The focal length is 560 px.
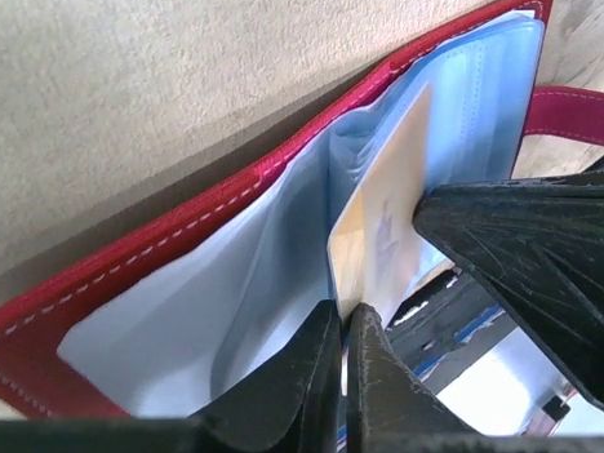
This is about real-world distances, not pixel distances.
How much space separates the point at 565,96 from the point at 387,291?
0.089m

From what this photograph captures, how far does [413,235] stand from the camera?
0.169 meters

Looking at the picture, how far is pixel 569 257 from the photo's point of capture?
139 mm

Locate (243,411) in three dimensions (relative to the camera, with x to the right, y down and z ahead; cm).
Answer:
(-0.8, 2.6, 7.9)

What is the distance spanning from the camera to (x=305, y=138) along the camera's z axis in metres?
0.124

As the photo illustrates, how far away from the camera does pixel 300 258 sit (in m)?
0.142

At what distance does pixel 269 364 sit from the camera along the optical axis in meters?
0.100

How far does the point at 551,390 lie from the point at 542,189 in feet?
1.895

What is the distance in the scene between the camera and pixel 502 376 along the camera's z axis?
408 millimetres

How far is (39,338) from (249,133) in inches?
2.21

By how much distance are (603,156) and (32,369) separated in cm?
27.0

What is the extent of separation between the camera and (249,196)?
0.120 meters

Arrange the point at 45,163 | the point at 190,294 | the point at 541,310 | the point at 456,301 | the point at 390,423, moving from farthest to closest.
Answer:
the point at 456,301
the point at 541,310
the point at 190,294
the point at 45,163
the point at 390,423

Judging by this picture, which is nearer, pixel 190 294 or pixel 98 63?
pixel 98 63

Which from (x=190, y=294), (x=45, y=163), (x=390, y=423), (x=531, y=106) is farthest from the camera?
(x=531, y=106)

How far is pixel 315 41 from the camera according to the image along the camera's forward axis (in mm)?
115

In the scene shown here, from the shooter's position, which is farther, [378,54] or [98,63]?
[378,54]

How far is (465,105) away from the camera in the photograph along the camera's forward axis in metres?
0.148

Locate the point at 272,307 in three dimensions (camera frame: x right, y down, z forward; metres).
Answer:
(-0.007, 0.021, 0.145)

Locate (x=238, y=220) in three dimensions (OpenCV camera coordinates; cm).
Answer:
(-1.3, -0.1, 11.9)

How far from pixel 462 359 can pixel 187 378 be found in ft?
0.681

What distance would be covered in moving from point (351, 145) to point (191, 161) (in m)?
0.035

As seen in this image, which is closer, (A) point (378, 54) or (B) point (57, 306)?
(B) point (57, 306)
